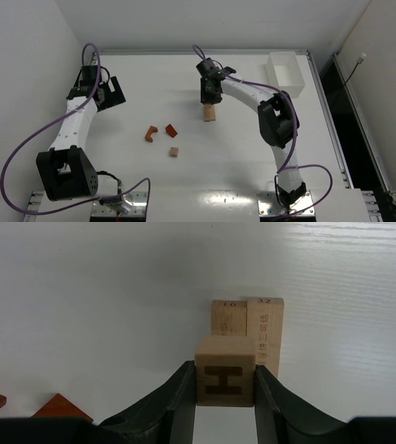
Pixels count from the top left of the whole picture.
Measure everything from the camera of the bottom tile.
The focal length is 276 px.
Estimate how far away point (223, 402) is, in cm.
13.7
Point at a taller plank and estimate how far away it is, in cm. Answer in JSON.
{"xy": [269, 333], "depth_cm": 18.8}
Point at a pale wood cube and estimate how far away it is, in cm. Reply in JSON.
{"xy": [224, 380], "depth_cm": 13.3}
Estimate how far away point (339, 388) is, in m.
0.215
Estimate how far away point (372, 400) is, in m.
0.216
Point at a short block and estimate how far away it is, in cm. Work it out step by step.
Pixel: (230, 318)
Endpoints: (211, 317), (246, 317)
Size in the image = 246 − 211 = 35 px
Actual size ≈ 2.4 cm
Depth = focal length × actual size ÷ size in the image = 276 × 2.4 ÷ 35 = 18.9 cm
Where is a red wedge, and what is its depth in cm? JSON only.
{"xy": [62, 408], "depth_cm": 24.4}
